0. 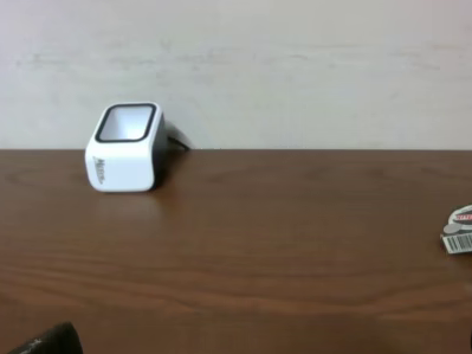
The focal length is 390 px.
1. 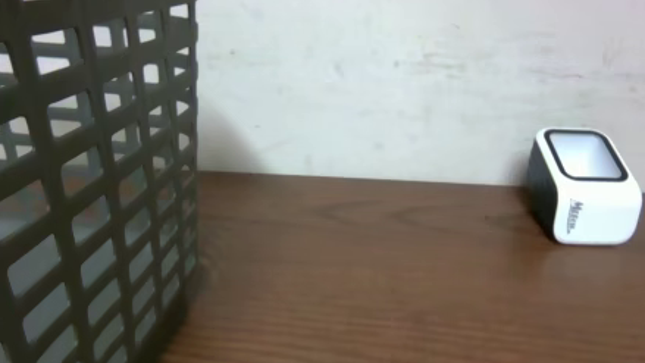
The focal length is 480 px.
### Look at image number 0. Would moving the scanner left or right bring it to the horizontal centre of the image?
right

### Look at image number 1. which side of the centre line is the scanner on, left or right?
right

